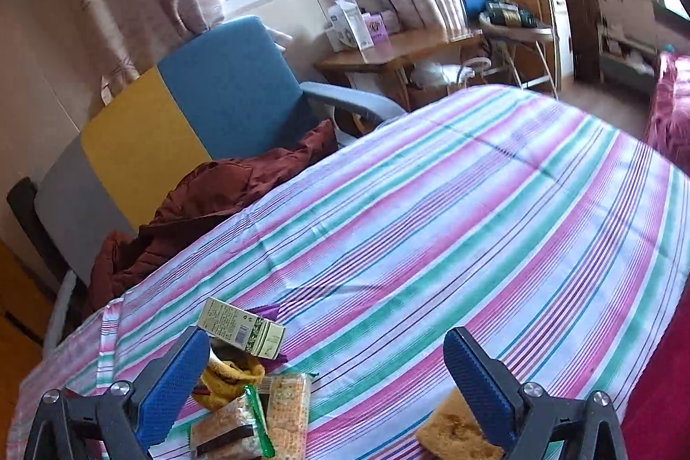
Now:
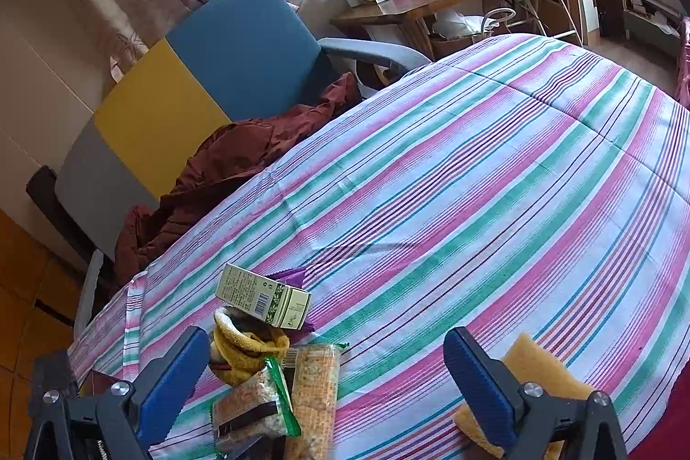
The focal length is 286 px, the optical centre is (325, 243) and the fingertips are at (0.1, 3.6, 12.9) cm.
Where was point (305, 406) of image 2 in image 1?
[279, 428]
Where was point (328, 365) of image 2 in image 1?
[300, 391]
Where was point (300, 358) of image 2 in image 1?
[274, 385]
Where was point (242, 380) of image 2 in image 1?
[220, 405]
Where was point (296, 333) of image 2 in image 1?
[271, 363]
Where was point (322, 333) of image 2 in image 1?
[294, 364]
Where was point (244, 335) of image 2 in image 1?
[224, 363]
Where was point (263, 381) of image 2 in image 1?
[241, 406]
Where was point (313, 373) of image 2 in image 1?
[286, 399]
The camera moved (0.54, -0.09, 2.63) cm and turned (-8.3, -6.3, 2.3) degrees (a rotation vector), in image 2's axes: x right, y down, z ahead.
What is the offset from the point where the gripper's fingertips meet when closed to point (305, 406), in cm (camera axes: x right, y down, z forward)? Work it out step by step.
Match in image 1: (279, 428)
Lens distortion: too large to triangulate
Depth by eye ≈ 17.7 cm
Right of the camera ≈ -1.4 cm
Down from the camera ≈ 11.4 cm
Offset = (right, down, depth) - fingertips = (-1.4, 11.4, 17.7) - (0.1, 3.6, 12.9) = (-1.5, 7.8, 4.8) cm
Between the fingers? no
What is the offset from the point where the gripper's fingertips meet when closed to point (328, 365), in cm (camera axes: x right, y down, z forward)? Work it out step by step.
Match in image 1: (300, 391)
Lens distortion: too large to triangulate
Depth by eye ≈ 19.2 cm
Right of the camera ≈ 0.2 cm
Down from the camera ≈ 8.7 cm
Offset = (right, down, depth) - fingertips = (0.2, 8.7, 19.2) - (0.1, 3.6, 12.9) = (0.1, 5.1, 6.3) cm
Between the fingers? no
